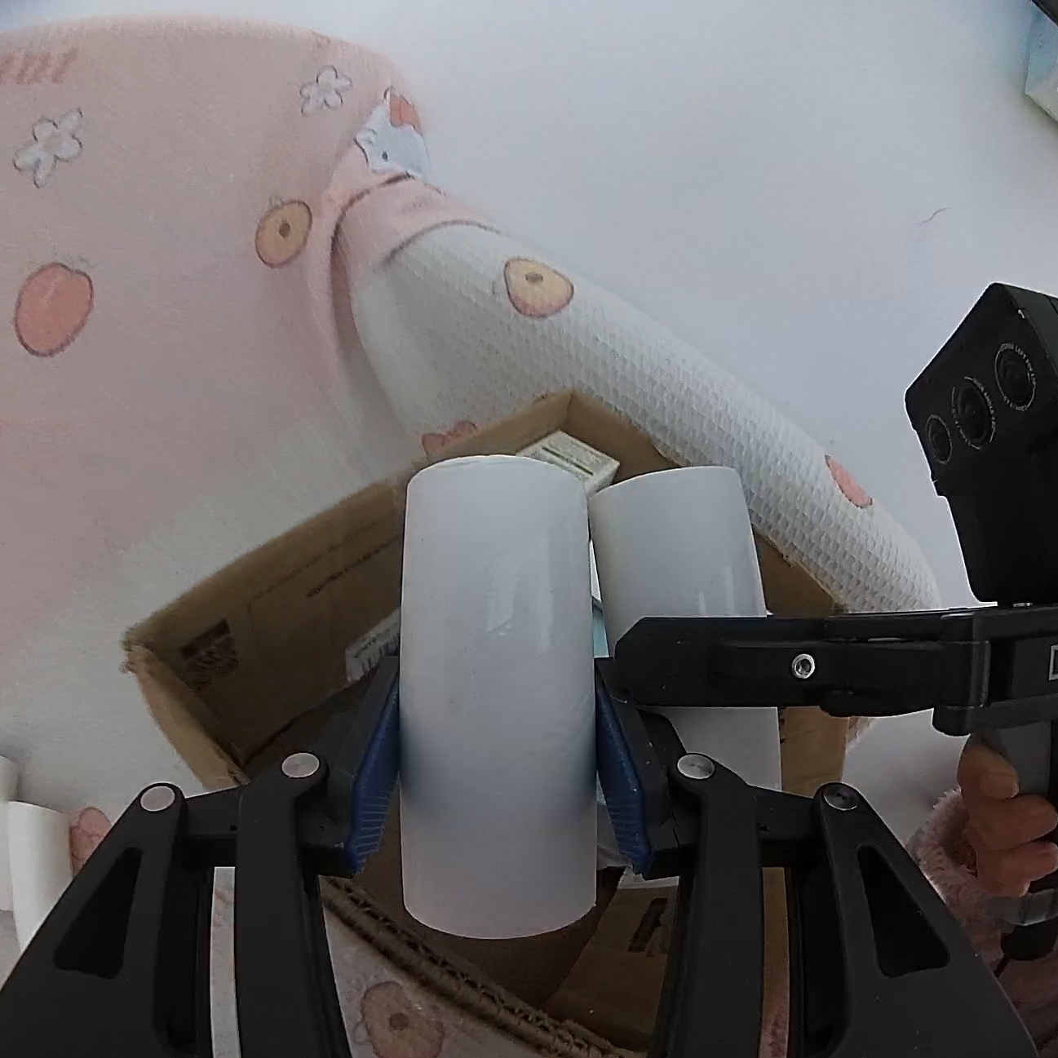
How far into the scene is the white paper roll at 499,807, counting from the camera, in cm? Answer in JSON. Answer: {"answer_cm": 8.7}
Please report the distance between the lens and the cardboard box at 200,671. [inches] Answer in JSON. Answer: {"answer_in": 6.2}
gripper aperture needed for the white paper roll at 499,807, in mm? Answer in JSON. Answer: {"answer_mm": 39}
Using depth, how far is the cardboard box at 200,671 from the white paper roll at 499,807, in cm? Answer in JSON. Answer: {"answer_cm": 13.4}
